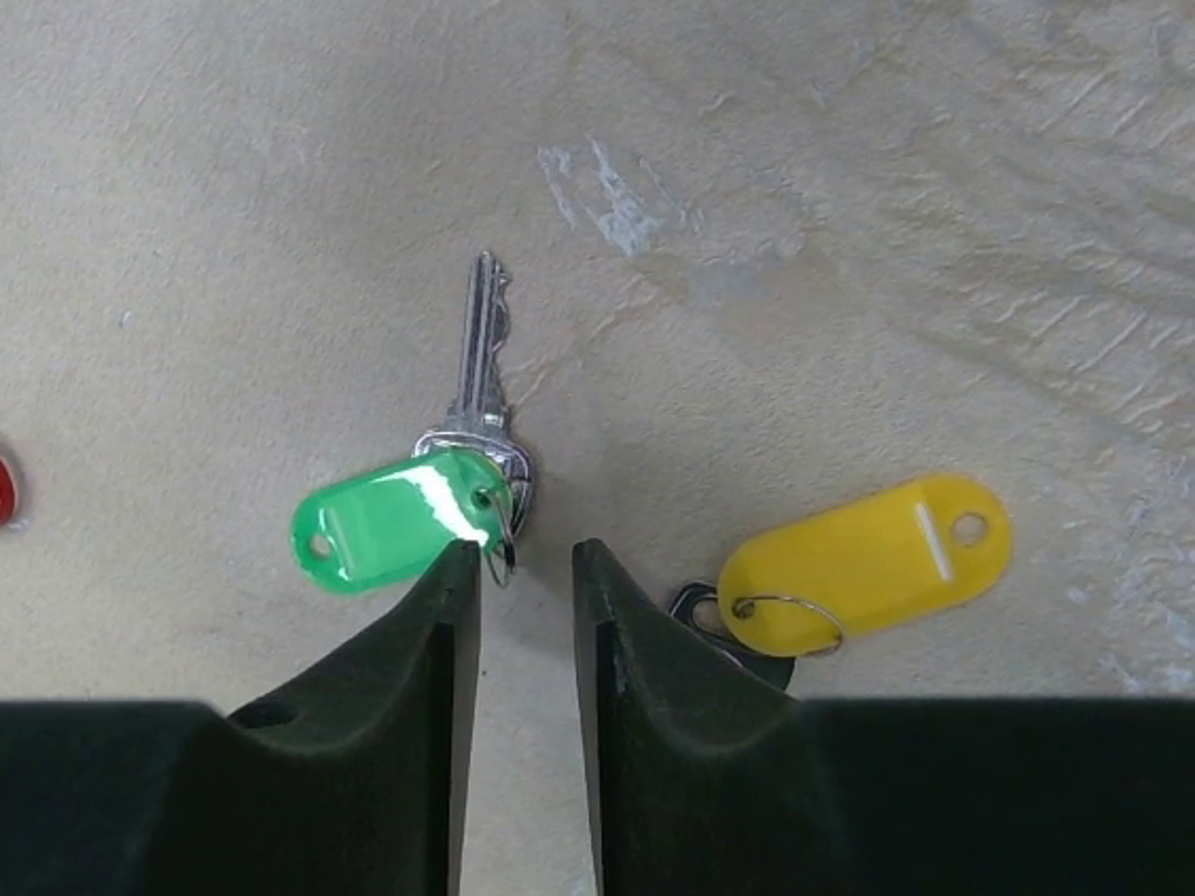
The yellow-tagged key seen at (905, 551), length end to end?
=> Approximately 49mm.
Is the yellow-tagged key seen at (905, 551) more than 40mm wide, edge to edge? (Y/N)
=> N.
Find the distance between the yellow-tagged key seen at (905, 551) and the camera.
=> Approximately 139mm.
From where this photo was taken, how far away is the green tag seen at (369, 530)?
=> Approximately 164mm.
